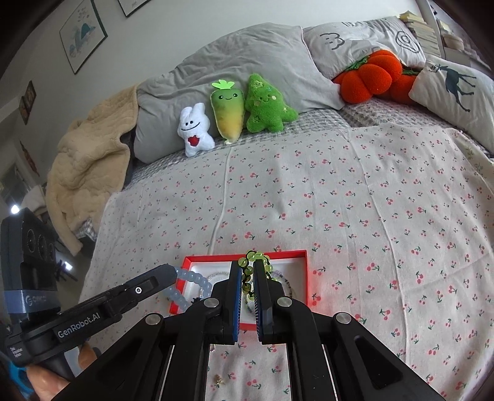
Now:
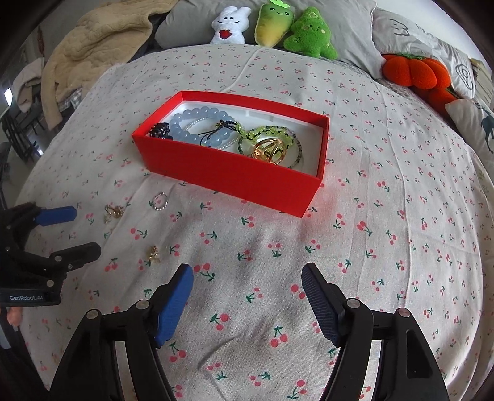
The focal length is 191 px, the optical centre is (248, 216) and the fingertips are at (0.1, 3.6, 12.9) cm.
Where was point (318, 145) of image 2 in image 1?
[303, 276]
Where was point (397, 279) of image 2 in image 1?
[394, 344]
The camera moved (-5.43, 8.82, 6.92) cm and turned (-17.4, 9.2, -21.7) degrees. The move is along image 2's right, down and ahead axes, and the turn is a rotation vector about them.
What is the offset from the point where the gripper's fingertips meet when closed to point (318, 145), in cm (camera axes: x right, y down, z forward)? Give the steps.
Match in image 1: (303, 276)
Lens distortion: too large to triangulate
Estimated depth ≈ 16.1 cm
Right of the camera ≈ 6.6 cm
Down from the camera ≈ -6.7 cm
From the fingertips = (right, down, depth) − fingertips = (6.6, -6.7, 16.1) − (0.1, 3.6, 12.9) = (6.5, -10.3, 3.2) cm
Between the fingers? no
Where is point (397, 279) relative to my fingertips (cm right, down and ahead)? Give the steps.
Match in image 1: (394, 344)
Lens distortion: too large to triangulate
Estimated depth ≈ 13.2 cm
Right of the camera ≈ 14.2 cm
Down from the camera ≈ 5.9 cm
From the fingertips = (right, down, depth) − fingertips = (14.2, 5.9, 13.2) − (0.1, 3.6, 12.9) = (14.1, 2.3, 0.3) cm
Between the fingers? no
